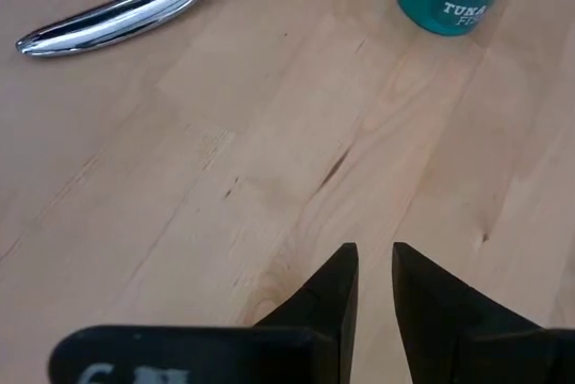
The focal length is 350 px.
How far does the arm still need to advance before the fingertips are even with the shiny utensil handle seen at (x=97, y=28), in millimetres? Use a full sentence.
Along the tool axis, the shiny utensil handle seen at (x=97, y=28) sits beyond the tool tip by 84 mm.

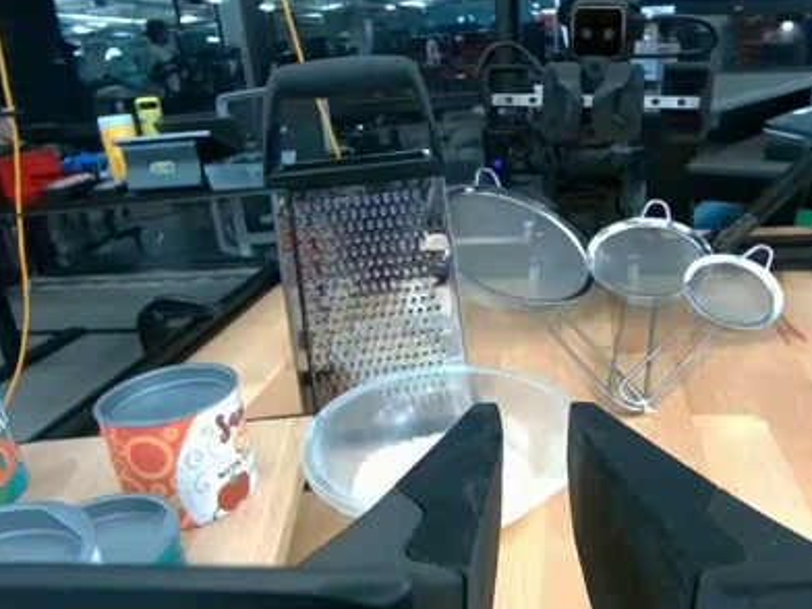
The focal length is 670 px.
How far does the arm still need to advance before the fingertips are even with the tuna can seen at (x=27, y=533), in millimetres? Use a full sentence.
Along the tool axis, the tuna can seen at (x=27, y=533) sits beyond the tool tip by 61 mm.

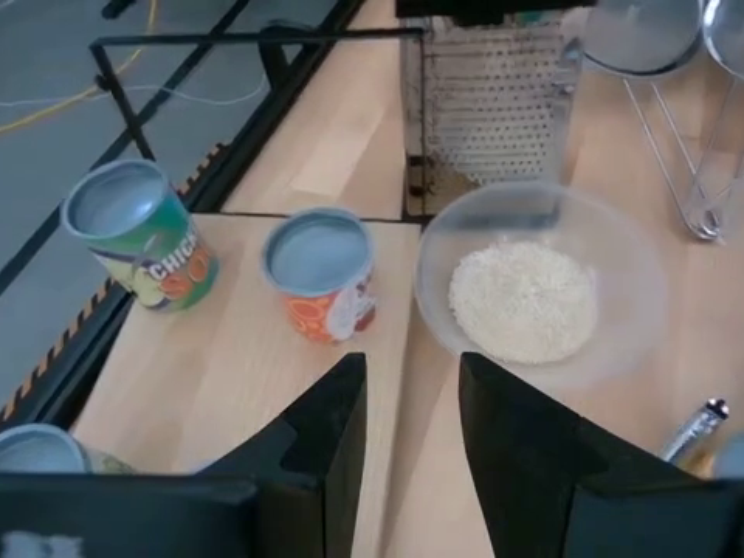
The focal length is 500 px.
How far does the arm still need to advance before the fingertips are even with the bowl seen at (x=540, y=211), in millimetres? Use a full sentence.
Along the tool axis, the bowl seen at (x=540, y=211) sits beyond the tool tip by 277 mm.

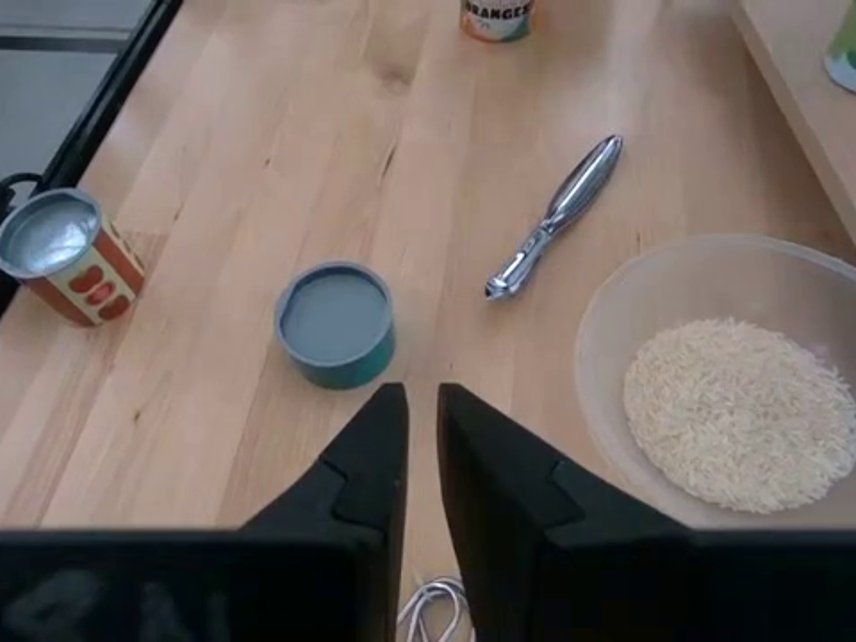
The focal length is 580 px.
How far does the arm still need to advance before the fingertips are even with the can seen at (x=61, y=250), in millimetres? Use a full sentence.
Along the tool axis, the can seen at (x=61, y=250) sits beyond the tool tip by 227 mm.

